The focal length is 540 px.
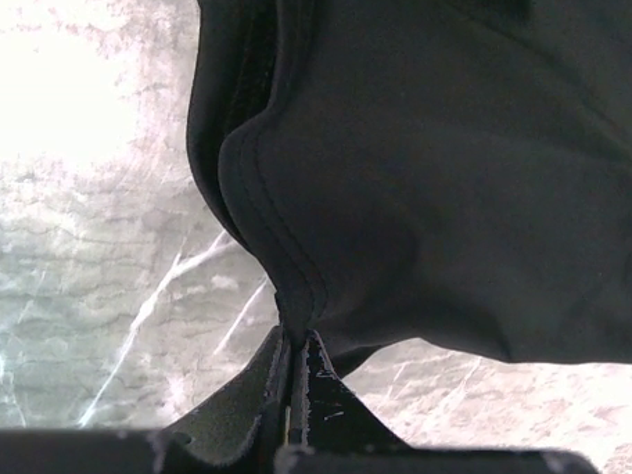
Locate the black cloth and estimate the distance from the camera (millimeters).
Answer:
(501, 135), 180 millimeters

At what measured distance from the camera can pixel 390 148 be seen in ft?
0.574

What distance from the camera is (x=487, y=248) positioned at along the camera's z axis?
7.85 inches

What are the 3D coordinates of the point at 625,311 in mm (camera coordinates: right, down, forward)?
(130, 31, 223)

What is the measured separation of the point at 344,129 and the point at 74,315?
0.348 ft

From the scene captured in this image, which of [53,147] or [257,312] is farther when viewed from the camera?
[257,312]

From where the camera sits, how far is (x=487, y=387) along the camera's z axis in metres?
0.234

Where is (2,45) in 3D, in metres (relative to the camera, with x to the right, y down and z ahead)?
(-0.078, -0.047, 0.137)

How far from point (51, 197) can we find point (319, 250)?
0.084 m

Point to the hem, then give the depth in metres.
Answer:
[294, 305], 0.186 metres

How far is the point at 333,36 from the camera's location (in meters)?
0.154

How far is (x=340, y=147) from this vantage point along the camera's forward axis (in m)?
0.171

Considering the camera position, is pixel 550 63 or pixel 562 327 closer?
pixel 550 63

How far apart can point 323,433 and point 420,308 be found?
132mm

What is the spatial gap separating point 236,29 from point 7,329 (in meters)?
0.119

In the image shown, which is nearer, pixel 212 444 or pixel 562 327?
pixel 212 444

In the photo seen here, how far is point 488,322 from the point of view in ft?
0.699

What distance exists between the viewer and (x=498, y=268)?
204 mm

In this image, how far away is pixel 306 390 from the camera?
0.096 m
